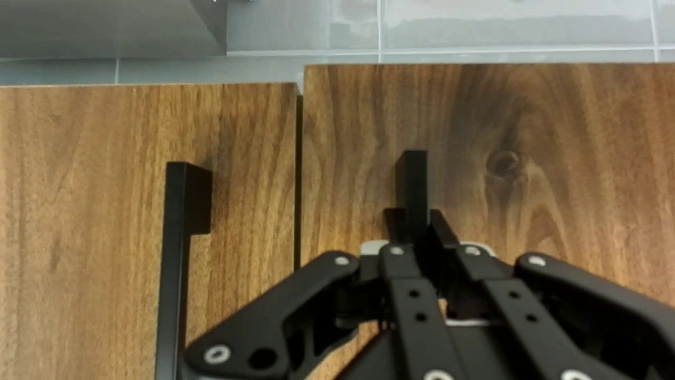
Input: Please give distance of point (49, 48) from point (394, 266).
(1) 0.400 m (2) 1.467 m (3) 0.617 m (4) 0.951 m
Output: 3
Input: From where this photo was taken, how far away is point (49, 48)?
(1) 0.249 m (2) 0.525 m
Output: 2
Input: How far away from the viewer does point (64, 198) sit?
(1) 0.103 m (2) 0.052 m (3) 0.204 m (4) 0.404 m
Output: 3
